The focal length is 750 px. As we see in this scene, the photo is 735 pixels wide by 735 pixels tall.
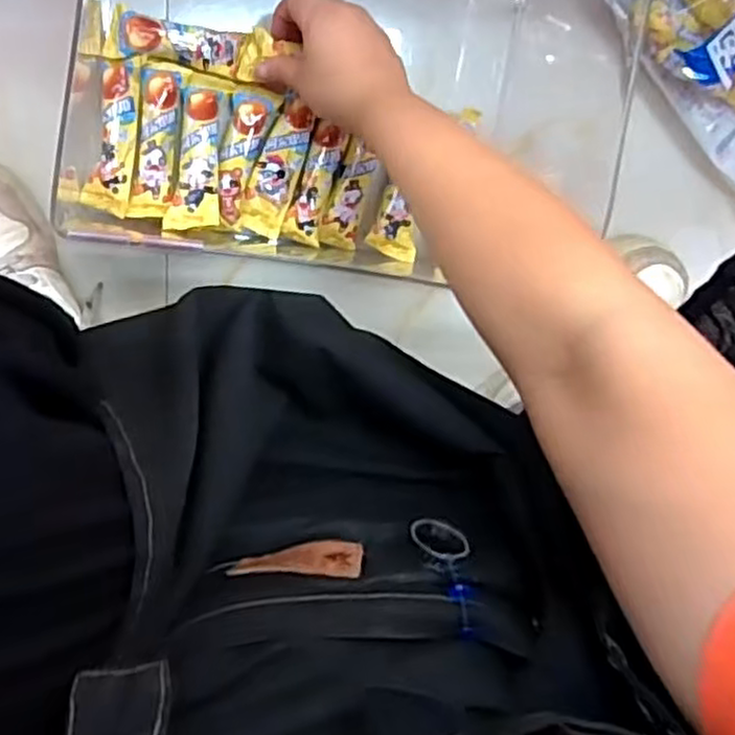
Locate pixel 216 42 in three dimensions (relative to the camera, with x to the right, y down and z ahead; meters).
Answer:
(-0.104, -0.226, 0.478)

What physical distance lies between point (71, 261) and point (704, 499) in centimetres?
41.9

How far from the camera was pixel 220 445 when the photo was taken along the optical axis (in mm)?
362

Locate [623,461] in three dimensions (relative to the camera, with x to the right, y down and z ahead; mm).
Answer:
(87, 28, 295)

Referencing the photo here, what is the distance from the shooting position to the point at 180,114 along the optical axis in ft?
1.605

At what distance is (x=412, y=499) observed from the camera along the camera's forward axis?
1.326 ft

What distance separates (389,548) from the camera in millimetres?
367

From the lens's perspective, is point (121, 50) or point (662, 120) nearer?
point (121, 50)

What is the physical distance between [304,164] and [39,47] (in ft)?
0.665

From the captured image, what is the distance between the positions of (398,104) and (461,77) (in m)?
0.195

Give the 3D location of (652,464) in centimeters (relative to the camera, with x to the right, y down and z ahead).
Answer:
(9.3, 2.8, 28.5)

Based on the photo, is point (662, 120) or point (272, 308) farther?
point (662, 120)

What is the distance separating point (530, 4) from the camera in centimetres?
55.5

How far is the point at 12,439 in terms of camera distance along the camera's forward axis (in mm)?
264

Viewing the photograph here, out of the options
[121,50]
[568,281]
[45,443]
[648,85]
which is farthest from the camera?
[648,85]

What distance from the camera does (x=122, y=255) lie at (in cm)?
53.2

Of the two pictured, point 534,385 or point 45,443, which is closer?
point 45,443

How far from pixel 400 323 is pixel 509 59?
8.86 inches

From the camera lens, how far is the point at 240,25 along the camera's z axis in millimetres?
507

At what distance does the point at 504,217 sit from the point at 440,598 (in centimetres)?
16.1

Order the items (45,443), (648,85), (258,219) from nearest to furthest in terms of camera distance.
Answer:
(45,443)
(258,219)
(648,85)

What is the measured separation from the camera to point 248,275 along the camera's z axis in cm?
56.2

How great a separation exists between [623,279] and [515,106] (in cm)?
30.4
